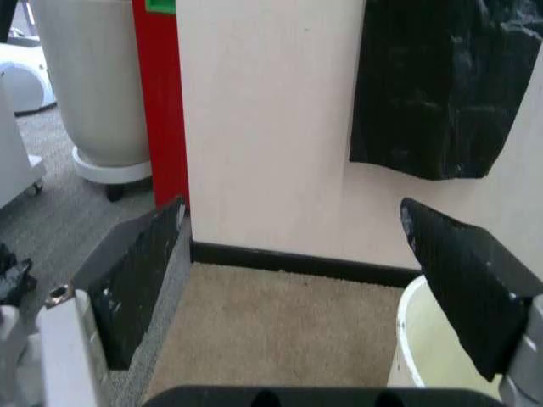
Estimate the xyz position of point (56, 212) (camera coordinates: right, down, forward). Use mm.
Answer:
(-733, 19, 941)

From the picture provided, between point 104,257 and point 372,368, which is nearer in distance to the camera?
point 104,257

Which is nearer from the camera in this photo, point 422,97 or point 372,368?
point 422,97

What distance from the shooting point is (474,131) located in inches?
21.05

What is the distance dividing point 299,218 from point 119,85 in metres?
0.615

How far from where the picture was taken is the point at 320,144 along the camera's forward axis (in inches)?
25.61

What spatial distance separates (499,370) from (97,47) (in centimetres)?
95.5

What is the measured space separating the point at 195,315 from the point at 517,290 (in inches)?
27.41

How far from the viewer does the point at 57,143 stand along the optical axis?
4.212 ft

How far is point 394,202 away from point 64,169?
125.1 cm

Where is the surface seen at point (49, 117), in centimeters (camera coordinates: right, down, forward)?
(-119.2, -35.8, 148.1)

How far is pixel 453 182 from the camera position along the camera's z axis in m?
0.657

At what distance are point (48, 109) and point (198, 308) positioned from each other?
4.897 ft

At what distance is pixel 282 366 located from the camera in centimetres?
61.7

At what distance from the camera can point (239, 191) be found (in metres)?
0.719

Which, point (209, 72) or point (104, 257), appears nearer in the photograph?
point (104, 257)

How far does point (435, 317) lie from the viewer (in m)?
0.455

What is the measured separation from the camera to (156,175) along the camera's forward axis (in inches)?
34.34

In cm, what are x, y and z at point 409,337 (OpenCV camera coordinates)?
(22.8, 16.0, 44.1)

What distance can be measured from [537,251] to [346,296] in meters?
0.495

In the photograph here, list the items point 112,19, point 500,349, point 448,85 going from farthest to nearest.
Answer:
1. point 112,19
2. point 448,85
3. point 500,349

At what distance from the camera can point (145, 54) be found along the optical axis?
2.421 feet

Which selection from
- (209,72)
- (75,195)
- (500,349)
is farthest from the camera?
(75,195)
